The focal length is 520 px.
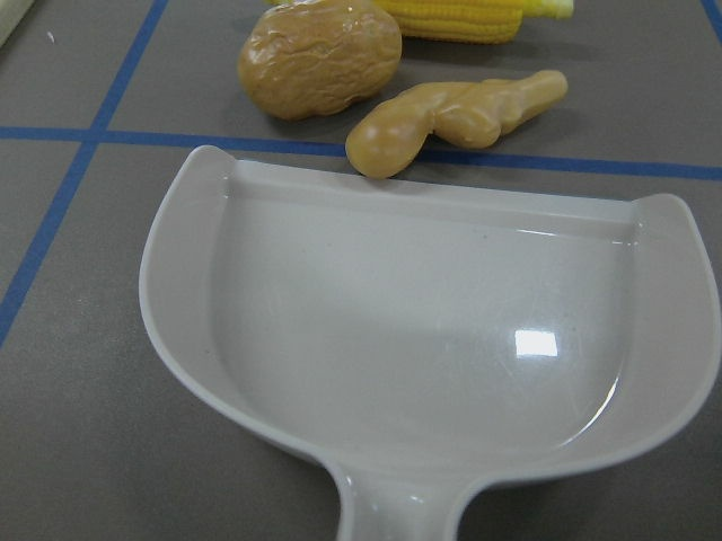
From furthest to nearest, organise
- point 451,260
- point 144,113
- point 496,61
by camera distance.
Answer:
point 496,61 > point 144,113 > point 451,260

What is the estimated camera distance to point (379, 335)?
0.773 ft

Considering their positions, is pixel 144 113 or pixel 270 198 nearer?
pixel 270 198

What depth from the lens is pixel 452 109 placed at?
10.88 inches

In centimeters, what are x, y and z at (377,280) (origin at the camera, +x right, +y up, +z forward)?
(0.8, -0.3, 25.1)

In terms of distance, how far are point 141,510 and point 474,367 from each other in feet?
0.47

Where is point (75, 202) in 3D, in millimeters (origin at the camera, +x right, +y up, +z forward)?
(-153, 38, 280)

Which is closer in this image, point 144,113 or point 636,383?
point 636,383

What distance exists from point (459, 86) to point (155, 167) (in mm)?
174

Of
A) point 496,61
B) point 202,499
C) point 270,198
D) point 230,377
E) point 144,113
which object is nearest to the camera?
point 202,499

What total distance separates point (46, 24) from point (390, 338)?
33.8cm

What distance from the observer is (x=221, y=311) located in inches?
9.53

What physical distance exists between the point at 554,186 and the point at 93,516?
26.3cm

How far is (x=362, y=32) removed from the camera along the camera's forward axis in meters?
0.28

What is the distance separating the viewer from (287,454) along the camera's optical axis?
0.21 m

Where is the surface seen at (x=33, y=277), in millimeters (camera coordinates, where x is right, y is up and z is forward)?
(-160, -2, 255)

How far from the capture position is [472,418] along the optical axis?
215mm

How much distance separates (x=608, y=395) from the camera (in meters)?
0.22

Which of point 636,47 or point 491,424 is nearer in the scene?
point 491,424

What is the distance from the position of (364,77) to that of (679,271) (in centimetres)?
18.7

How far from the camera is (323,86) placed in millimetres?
289

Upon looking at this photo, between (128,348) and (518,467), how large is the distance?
0.17m

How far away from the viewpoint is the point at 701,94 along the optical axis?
1.059 ft
